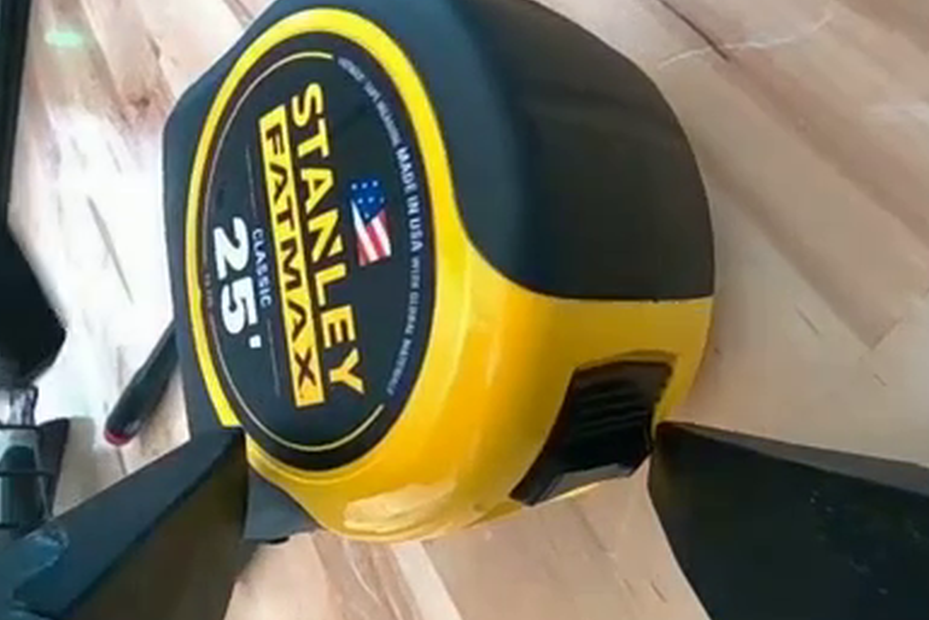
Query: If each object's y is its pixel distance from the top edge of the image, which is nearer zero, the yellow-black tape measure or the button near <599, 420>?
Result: The yellow-black tape measure
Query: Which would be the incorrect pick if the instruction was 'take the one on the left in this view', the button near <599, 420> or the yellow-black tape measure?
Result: The button
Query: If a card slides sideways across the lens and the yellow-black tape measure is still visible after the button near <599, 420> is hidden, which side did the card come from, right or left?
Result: Right
